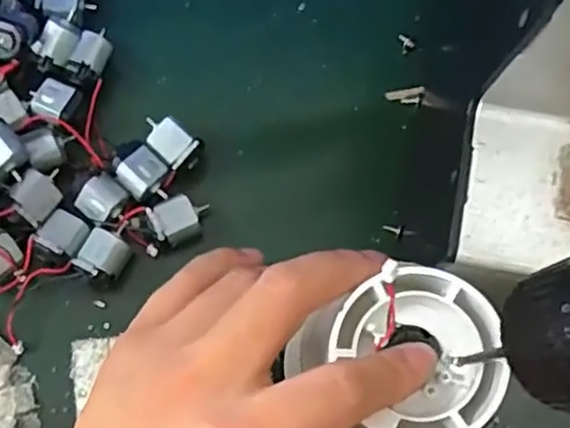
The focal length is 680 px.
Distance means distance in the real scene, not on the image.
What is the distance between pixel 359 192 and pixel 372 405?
139 mm

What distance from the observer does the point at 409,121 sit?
1.051ft

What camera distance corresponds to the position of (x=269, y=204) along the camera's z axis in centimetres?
30.8

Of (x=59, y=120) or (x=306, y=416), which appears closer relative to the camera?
(x=306, y=416)

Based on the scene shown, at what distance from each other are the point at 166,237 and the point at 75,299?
0.157ft

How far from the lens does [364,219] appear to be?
12.12 inches

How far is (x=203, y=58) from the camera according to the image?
321 millimetres

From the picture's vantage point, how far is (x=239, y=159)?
31.1 centimetres

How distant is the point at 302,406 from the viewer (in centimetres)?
17.9

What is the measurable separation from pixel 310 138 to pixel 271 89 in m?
0.030

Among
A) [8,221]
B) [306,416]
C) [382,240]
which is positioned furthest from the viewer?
[382,240]

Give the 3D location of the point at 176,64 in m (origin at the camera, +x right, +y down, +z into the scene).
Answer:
(-0.051, -0.069, 0.317)

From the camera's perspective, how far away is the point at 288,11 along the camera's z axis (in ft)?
1.091

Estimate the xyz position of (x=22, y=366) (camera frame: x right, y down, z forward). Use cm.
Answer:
(-11.1, 6.4, 27.5)

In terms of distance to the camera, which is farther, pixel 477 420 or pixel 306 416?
pixel 477 420

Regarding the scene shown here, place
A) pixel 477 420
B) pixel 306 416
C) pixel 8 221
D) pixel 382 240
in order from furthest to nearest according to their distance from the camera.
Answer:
pixel 382 240
pixel 8 221
pixel 477 420
pixel 306 416

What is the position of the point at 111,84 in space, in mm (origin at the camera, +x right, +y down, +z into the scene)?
(-79, -58, 306)

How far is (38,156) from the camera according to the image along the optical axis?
0.920 ft

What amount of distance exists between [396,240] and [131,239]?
115 mm

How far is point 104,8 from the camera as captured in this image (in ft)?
1.029

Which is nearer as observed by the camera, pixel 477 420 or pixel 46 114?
pixel 477 420

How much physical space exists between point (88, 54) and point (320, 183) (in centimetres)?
11.7

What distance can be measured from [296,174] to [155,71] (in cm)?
8.0
